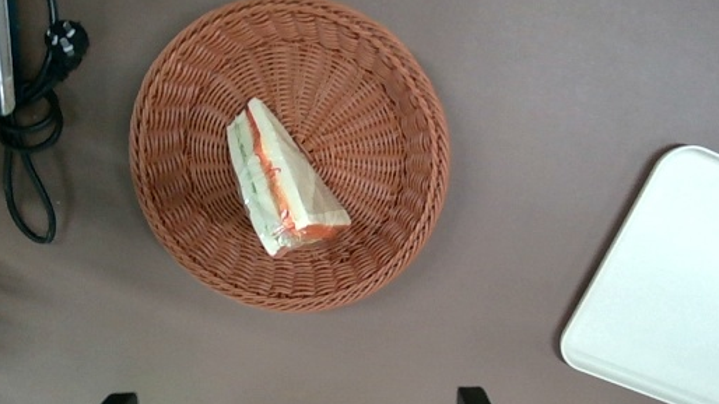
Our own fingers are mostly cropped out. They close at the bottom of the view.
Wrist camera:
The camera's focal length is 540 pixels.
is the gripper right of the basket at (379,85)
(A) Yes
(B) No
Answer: (B)
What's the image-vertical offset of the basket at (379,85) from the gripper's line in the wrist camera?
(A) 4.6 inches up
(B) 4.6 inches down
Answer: (A)
